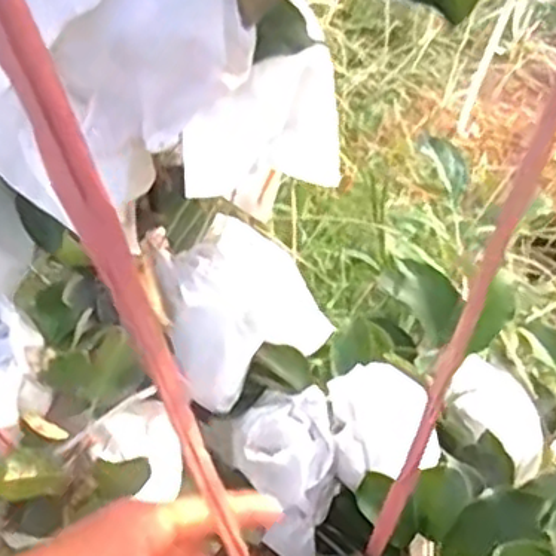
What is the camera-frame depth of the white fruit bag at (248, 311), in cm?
61.3
